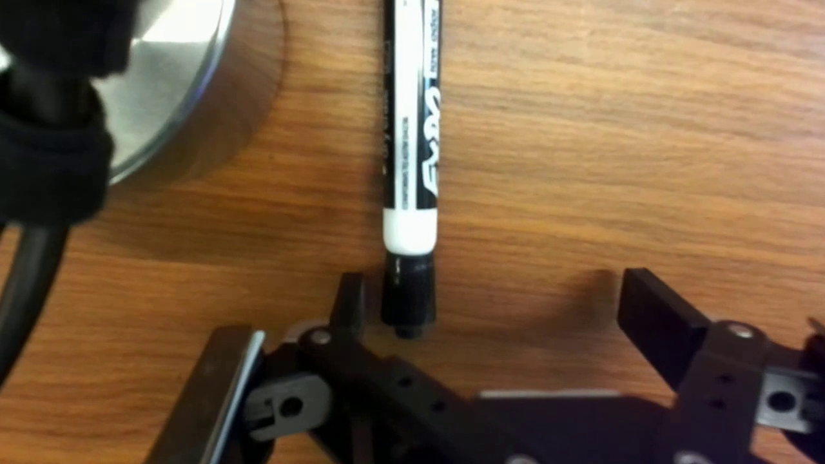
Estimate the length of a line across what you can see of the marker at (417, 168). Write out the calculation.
Physical size: about 1.7 cm
Endpoints: (384, 168), (437, 169)
Apparent size = sqrt((437 - 384)^2 + (169 - 168)^2) = 53 px
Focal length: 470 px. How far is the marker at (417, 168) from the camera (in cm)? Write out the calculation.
Distance = focal length * physical size / apparent size = 470 * 1.7 / 53 = 15.1 cm
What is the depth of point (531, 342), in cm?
18.2
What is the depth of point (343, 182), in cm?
16.7
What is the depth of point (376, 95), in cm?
16.3
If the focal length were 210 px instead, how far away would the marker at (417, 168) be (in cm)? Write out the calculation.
Distance = focal length * physical size / apparent size = 210 * 1.7 / 53 = 6.7 cm
